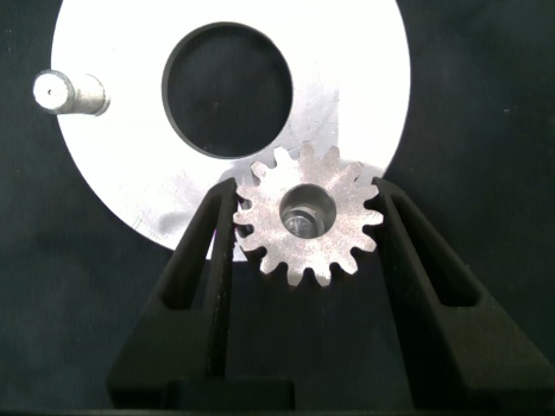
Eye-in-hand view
Based on this photo, what's the distance between the surface at (295, 233) and the surface at (252, 124)?
1: 42mm
2: 89mm
3: 61mm
4: 29mm
3: 61mm
Which sits further from the lens, the surface at (295, 233) or the surface at (252, 124)?
1: the surface at (295, 233)
2: the surface at (252, 124)
2: the surface at (252, 124)
What's the z-distance of the surface at (58, 136) from the camera?
1: 232mm
2: 335mm
3: 161mm
3: 161mm
Give the depth of the surface at (136, 335) relative to the camera.
1: 71mm
2: 101mm
1: 71mm
From this vantage point, how far off is the surface at (385, 147)?
1: 151mm
2: 245mm
3: 93mm
1: 151mm
